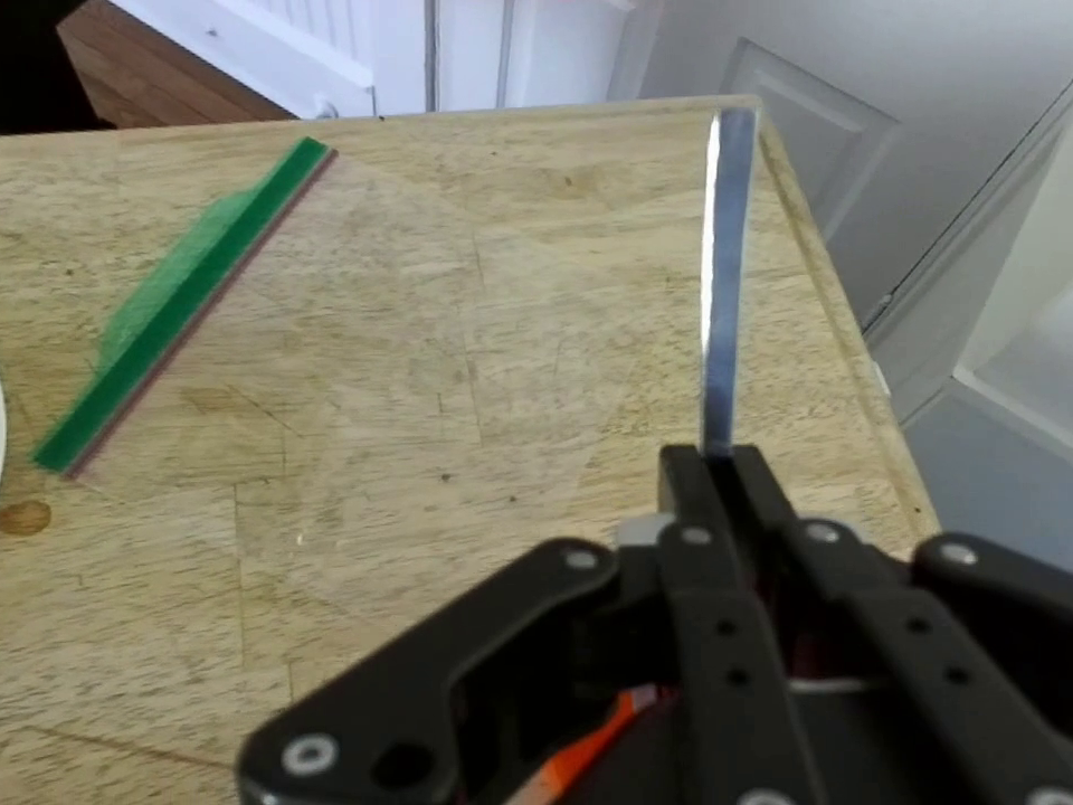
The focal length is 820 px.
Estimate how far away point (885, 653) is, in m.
0.092
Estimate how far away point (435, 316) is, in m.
0.320
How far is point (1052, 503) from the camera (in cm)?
46.4
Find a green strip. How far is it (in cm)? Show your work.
Position in the image: (190, 313)
Edges: (48, 467), (312, 139)
Apparent size = sqrt((312 - 48)^2 + (467 - 139)^2) = 421 px
Physical size ≈ 16.6 cm
Distance from the camera = focal length * physical size / apparent size = 820 * 16.6 / 421 = 32.3 cm
